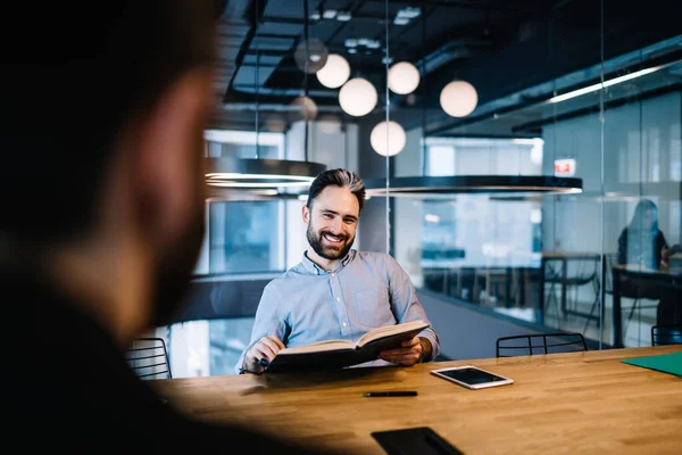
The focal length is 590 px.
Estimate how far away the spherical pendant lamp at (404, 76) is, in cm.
553.9
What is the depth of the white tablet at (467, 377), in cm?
213.5
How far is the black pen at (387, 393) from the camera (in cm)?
191.5
